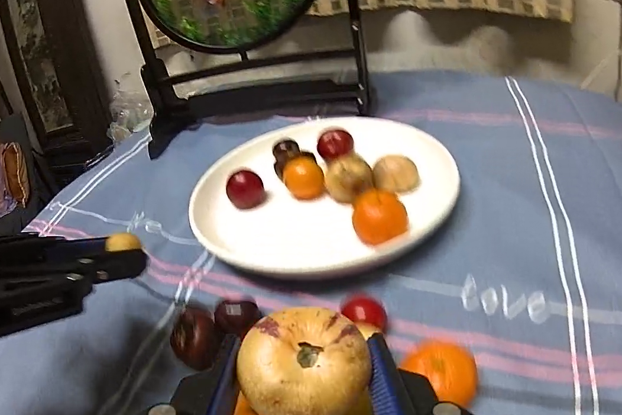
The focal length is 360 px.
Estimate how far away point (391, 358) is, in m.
0.10
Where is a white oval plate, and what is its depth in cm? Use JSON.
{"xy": [282, 238], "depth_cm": 31.9}
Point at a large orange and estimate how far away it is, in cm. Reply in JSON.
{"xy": [450, 369], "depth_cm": 16.8}
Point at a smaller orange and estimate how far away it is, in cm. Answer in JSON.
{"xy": [303, 174], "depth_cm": 33.4}
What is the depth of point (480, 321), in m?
0.22
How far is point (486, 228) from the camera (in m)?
0.28
